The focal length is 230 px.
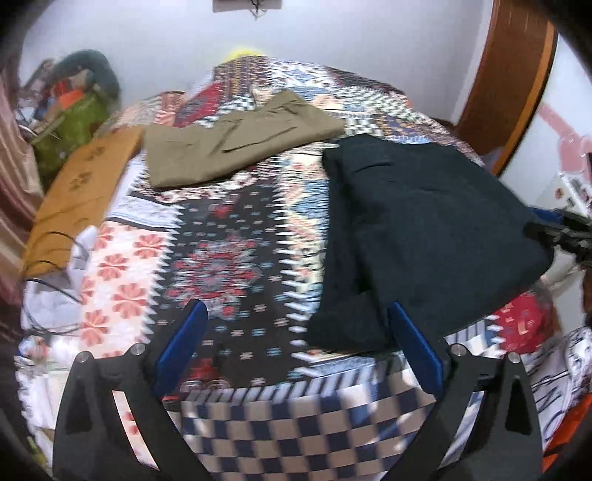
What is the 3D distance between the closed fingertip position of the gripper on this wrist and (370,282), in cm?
4.5

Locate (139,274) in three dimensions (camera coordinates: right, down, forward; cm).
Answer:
(-17.0, 3.9, 20.1)

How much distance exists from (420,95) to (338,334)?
7.335 feet

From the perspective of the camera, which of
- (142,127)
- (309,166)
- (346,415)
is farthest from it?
(142,127)

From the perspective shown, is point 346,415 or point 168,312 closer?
point 346,415

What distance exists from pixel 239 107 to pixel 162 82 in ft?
3.91

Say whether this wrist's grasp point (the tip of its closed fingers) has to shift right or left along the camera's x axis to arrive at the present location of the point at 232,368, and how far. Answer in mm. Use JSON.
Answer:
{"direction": "left", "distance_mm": 47}

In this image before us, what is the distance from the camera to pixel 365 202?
164 mm

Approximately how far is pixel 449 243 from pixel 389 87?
0.72 meters

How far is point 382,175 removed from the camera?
0.17 meters

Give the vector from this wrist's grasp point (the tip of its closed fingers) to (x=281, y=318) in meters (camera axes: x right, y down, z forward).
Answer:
(-0.012, 0.024, 0.031)

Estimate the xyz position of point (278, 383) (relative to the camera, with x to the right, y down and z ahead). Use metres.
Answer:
(-0.012, 0.095, 0.128)

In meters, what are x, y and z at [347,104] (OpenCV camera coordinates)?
(0.104, -0.277, 0.404)

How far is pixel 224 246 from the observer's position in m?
0.23

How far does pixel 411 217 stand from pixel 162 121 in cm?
88.0

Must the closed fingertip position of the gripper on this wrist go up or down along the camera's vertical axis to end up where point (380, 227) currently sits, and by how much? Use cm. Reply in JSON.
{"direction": "up", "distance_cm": 4.2}

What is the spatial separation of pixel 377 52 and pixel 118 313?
1927 mm

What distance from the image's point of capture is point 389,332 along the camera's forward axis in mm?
112

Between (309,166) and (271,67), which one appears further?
(271,67)

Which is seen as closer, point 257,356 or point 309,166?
point 257,356

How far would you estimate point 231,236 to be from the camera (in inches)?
9.50

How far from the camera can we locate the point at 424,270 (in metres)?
0.13

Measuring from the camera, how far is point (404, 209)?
0.487 feet

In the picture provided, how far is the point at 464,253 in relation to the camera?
0.13 meters

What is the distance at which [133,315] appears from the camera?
16.9 cm

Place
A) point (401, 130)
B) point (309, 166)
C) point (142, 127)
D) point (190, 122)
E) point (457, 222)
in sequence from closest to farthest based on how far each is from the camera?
point (457, 222), point (309, 166), point (401, 130), point (190, 122), point (142, 127)

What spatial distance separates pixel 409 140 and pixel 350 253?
351 mm
